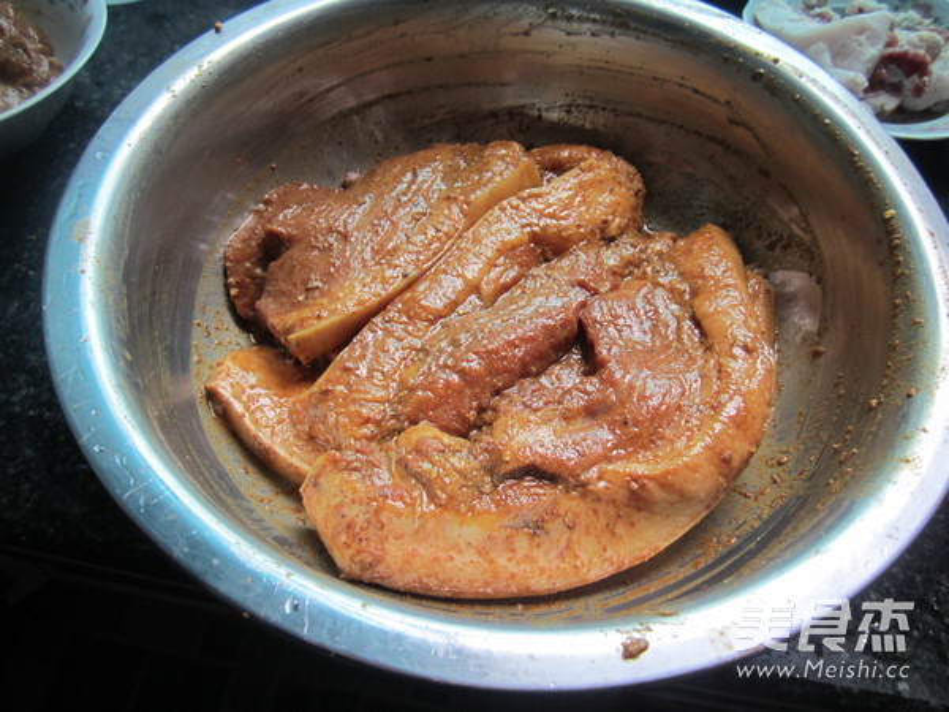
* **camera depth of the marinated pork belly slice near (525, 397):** 27.1 cm
